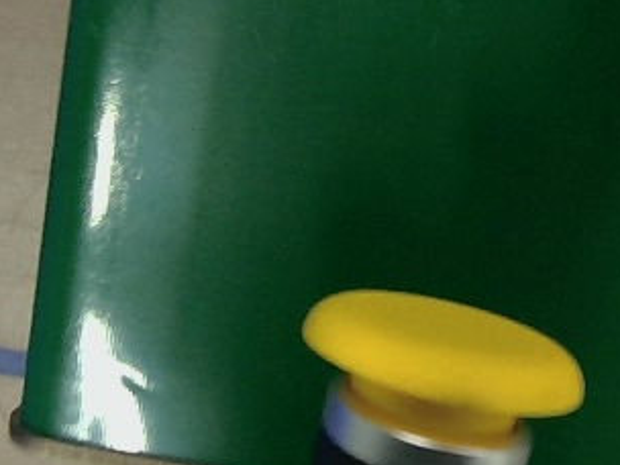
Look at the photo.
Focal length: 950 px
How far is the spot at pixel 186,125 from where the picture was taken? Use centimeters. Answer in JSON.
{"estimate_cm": 25.1}
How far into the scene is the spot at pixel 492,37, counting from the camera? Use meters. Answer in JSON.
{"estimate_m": 0.245}
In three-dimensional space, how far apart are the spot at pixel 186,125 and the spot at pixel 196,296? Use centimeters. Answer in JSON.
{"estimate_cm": 4.7}
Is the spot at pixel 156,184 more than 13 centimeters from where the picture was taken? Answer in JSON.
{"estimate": true}
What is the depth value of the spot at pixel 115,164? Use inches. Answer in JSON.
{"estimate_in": 10.0}
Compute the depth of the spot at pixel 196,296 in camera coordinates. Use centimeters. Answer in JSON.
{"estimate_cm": 26.0}
